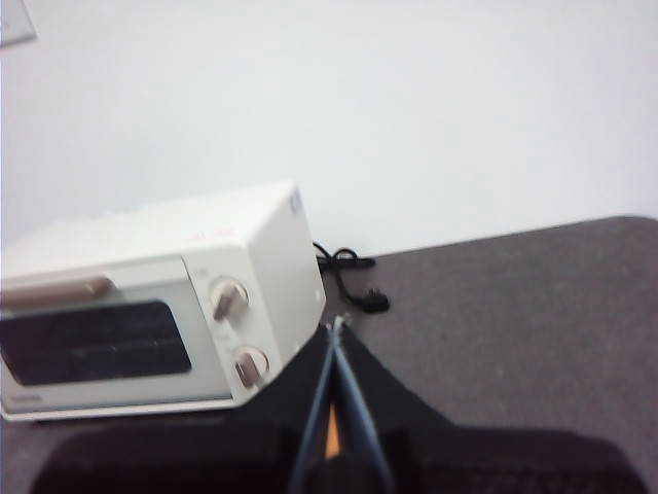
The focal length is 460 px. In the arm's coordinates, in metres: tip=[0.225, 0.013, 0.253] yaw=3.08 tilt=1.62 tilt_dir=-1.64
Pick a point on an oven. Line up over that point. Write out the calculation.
Oven: at (155, 304)
Spot straight below the gripper: below the image
Offset right in the image ≈ -0.192 m
Offset up in the image ≈ 0.288 m
Image right, in the arm's axes = (cos(yaw), sin(yaw)) = (cos(3.08), sin(3.08)) = (-0.998, 0.062)
Image up, in the arm's axes = (-sin(yaw), cos(yaw)) = (-0.062, -0.998)
Move = offset right · image right + offset up · image up = -0.192 · (-0.998, 0.062) + 0.288 · (-0.062, -0.998) = (0.174, -0.299) m
Goal = tip + move = (0.225, 0.013) + (0.174, -0.299) = (0.399, -0.286) m
Distance to move = √(0.174² + (-0.299)²) = 0.346 m
Already lined up (within 0.02 m)? 0.346 ≥ 0.02, so no
